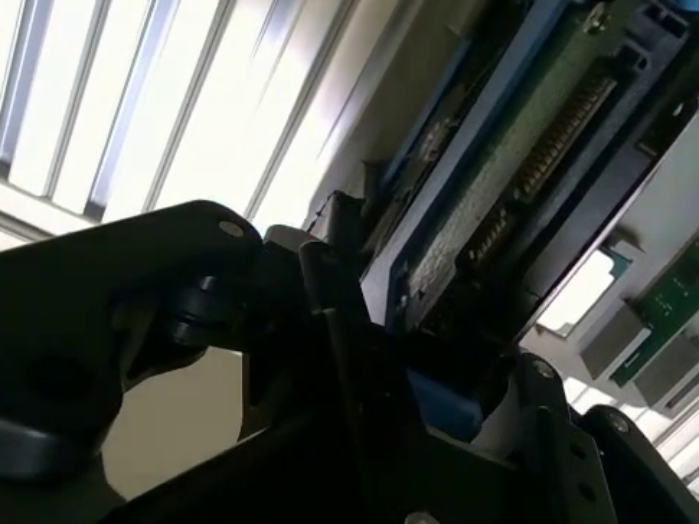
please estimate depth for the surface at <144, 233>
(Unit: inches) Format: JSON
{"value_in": 4}
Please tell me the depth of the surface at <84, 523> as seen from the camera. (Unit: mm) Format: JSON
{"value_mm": 62}
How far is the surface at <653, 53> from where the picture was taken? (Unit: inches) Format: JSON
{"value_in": 3}
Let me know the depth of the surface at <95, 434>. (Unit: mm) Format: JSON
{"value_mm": 65}
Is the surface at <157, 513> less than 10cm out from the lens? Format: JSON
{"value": true}
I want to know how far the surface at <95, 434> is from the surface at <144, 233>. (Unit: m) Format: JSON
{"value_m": 0.04}
